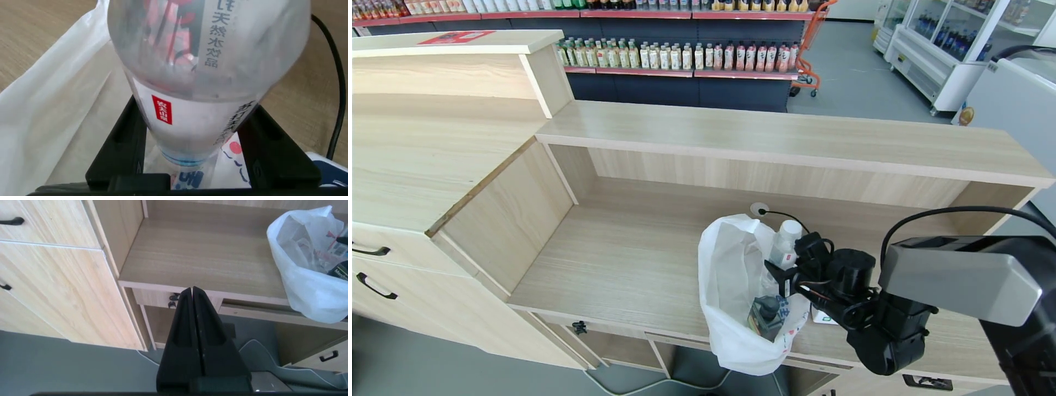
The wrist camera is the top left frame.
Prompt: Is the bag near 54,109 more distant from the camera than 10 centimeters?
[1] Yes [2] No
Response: 1

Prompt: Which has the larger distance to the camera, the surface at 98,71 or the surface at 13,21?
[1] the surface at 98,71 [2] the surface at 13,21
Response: 2

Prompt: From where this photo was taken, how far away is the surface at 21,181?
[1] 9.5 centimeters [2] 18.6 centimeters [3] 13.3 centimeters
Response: 2

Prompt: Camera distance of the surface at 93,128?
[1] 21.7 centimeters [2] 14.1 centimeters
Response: 1

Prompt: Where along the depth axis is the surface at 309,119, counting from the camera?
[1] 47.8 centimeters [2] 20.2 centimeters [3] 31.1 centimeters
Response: 2

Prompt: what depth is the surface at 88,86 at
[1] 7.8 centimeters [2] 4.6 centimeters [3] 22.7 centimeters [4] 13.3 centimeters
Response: 3

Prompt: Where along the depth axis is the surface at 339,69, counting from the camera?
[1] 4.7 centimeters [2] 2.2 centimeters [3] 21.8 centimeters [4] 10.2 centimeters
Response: 3

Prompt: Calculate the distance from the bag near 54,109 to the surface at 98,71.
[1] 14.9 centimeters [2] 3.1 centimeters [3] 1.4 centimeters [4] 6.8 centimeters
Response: 4

